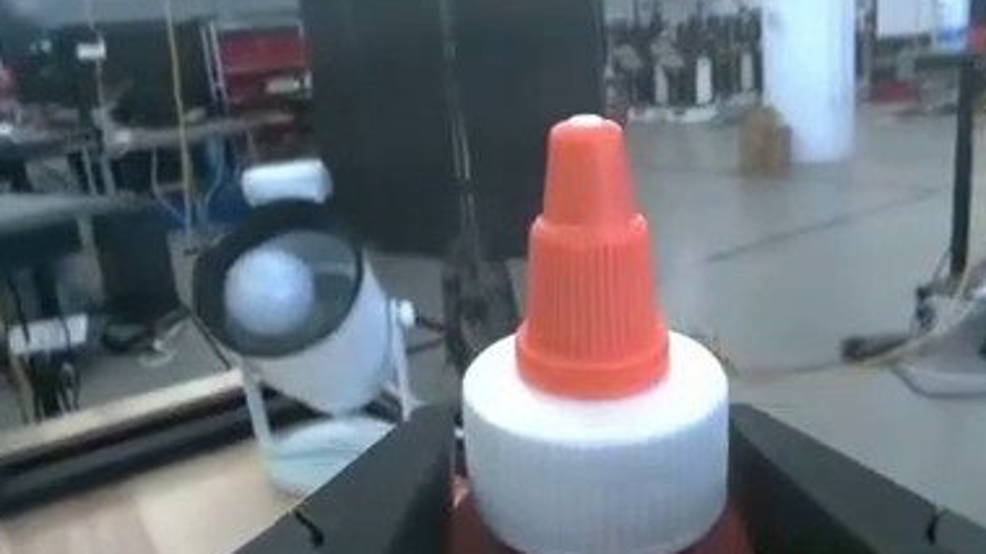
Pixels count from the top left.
Is the red food coloring bottle at 597,521 at a distance of less than 1 centimetre from the tips of the gripper fingers?
(A) No
(B) Yes
A
